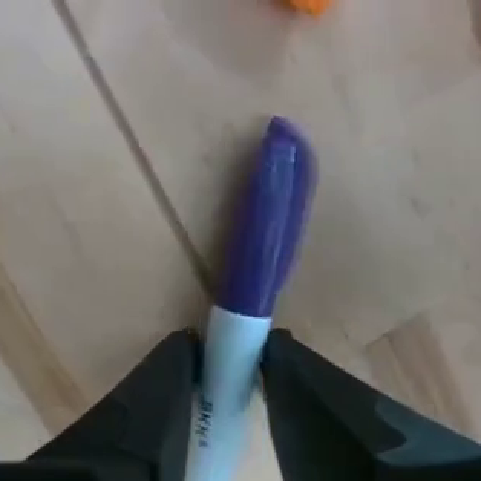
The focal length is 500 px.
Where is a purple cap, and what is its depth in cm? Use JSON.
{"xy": [271, 213], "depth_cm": 8.6}
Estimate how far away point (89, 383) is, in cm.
9.8
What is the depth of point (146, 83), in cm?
9.0
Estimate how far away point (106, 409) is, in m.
0.072
